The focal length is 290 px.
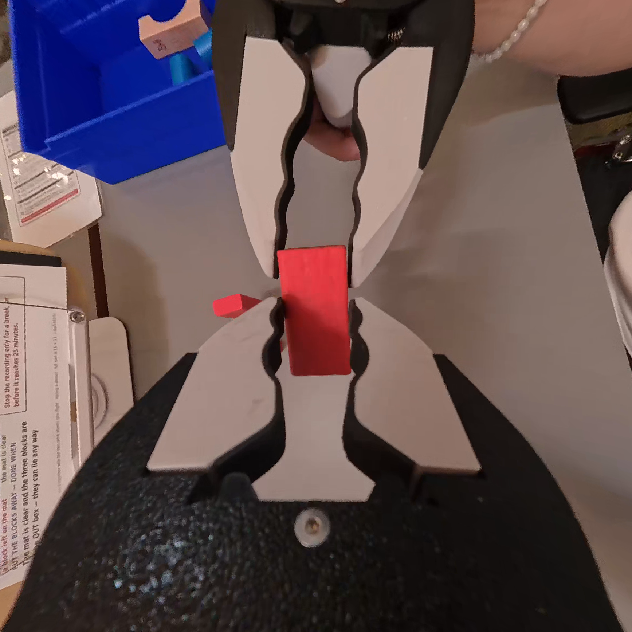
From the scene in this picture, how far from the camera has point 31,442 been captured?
264 millimetres

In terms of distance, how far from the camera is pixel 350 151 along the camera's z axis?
17.8 cm

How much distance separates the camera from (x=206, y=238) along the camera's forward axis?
0.388 metres

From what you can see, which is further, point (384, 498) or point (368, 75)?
point (368, 75)

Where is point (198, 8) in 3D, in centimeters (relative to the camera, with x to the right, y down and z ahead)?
(-14.6, -37.8, 37.6)

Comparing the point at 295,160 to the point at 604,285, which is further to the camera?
the point at 295,160

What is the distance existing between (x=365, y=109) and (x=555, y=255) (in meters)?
0.277

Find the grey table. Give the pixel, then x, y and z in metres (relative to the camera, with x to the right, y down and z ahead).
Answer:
[476, 279], at (0.166, -0.037, 0.307)

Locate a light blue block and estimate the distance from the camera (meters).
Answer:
[182,69], 0.383 meters

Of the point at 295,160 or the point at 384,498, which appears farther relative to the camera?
the point at 295,160

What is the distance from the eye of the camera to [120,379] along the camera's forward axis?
39.8cm

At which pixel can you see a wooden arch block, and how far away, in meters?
(171,31), 0.390 meters

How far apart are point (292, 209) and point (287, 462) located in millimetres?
301

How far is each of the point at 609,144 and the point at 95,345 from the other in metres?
0.711

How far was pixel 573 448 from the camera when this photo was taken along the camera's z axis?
0.274 metres

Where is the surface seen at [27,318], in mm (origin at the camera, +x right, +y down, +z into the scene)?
(-274, 4, 277)

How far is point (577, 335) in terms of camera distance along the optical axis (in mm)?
281

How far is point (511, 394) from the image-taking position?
29.0 cm

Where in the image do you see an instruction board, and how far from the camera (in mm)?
[3,392], 258 mm

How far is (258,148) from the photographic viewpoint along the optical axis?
4.93 inches

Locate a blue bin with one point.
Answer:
(116, 101)

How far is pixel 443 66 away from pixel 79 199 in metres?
0.524

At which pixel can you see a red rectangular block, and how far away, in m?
(315, 317), 0.135 m
